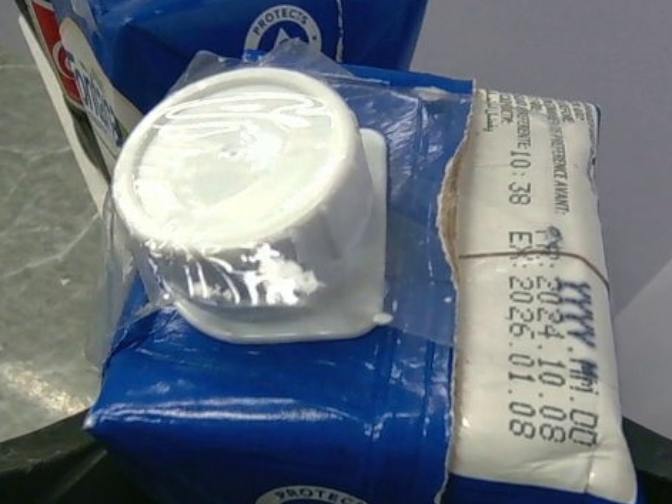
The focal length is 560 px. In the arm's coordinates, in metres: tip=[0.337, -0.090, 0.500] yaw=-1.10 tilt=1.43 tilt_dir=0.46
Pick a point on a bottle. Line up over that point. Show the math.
Bottle: at (39, 9)
Where the gripper would land: (361, 355)
Error right in the picture ≈ -0.110 m
Error up in the picture ≈ 0.106 m
Picture right, in the arm's axes = (cos(yaw), sin(yaw)) = (cos(-1.10), sin(-1.10)) = (0.454, -0.891)
Picture up, in the arm's axes = (-sin(yaw), cos(yaw)) = (0.891, 0.454)
Move = error right · picture right + error up · picture up = -0.110 · (0.454, -0.891) + 0.106 · (0.891, 0.454) = (0.045, 0.146) m
Target = tip + move = (0.337, -0.090) + (0.045, 0.146) = (0.382, 0.056) m
Distance to move = √(0.045² + 0.146²) = 0.153 m
Lined up already (within 0.02 m)? 0.153 ≥ 0.02, so no
